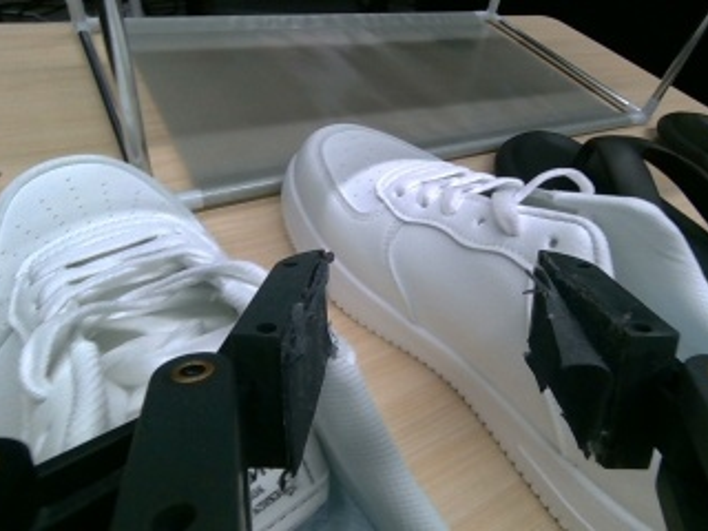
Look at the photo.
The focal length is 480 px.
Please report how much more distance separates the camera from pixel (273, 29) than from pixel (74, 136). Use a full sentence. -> Along the optical axis, pixel (273, 29) is offset behind pixel (74, 136) by 5.9 inches.
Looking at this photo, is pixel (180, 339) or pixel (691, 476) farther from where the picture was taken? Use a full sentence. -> Measured from the camera, the farther of pixel (180, 339) and pixel (691, 476) is pixel (180, 339).
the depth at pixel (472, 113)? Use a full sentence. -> The range from the camera to pixel (472, 113) is 16.6 inches.
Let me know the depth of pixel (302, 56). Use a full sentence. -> The scene depth at pixel (302, 56) is 17.7 inches.
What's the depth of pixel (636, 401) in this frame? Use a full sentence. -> Measured from the camera, pixel (636, 401) is 2.8 inches away.
